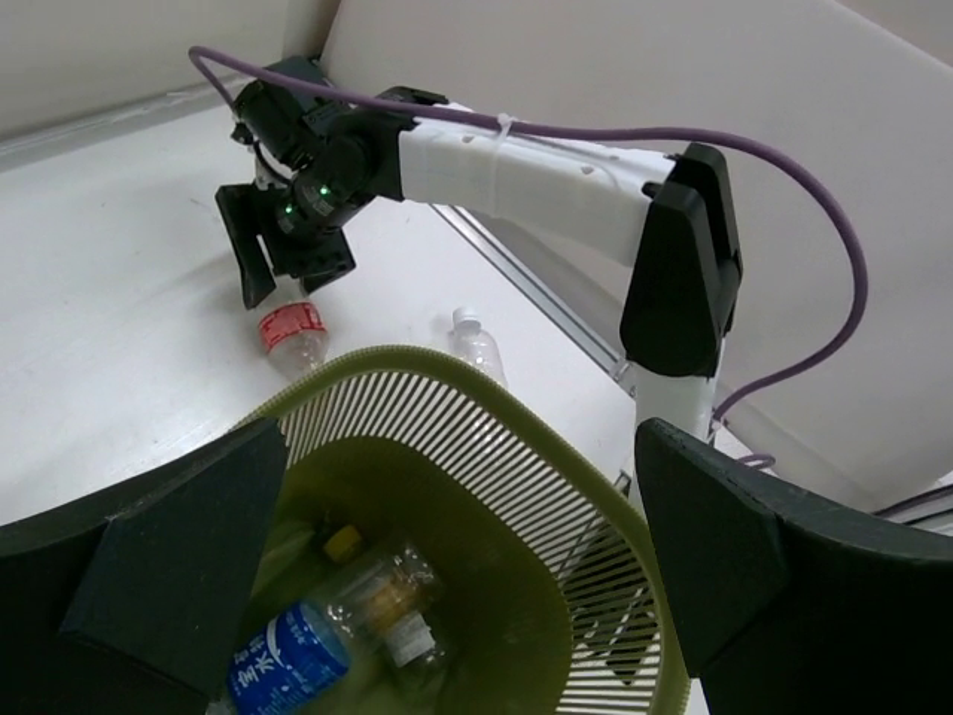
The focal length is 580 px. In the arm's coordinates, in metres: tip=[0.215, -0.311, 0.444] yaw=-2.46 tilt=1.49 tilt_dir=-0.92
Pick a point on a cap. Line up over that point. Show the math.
Cap: pixel (343, 547)
Where the gripper would land: (280, 641)
Offset right in the picture ≈ 0.043 m
Offset up in the picture ≈ 0.085 m
Picture right, in the arm's axes = (cos(yaw), sin(yaw)) = (cos(-2.46), sin(-2.46)) = (-0.777, -0.630)
Picture up, in the arm's axes = (-sin(yaw), cos(yaw)) = (0.630, -0.777)
Move = offset right × picture right + offset up × picture up = 0.043 × (-0.777, -0.630) + 0.085 × (0.630, -0.777) = (0.020, -0.093) m
Target = tip + move = (0.215, -0.311) + (0.020, -0.093) = (0.235, -0.404) m
Distance to move = √(0.020² + (-0.093)²) = 0.095 m
Lined up to begin with (within 0.02 m)? 0.095 ≥ 0.02, so no
